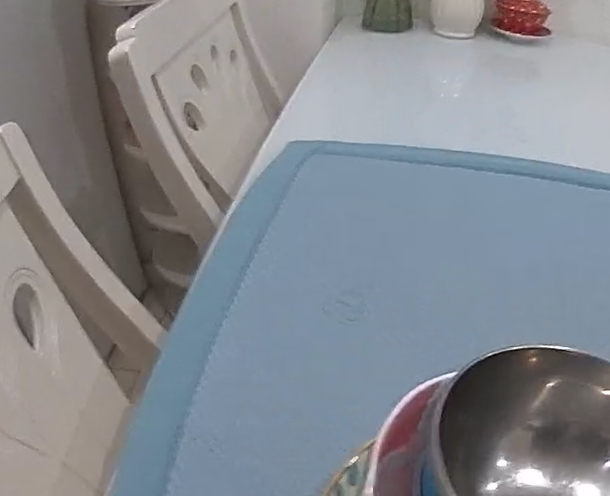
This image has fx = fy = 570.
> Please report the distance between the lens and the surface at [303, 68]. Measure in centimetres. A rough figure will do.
98 centimetres
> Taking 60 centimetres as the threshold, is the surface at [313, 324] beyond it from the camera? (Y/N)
N
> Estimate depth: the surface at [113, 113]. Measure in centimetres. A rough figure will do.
127 centimetres
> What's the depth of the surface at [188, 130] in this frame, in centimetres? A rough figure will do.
65 centimetres
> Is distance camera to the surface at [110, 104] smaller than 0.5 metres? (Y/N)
N
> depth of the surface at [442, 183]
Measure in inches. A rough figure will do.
21 inches
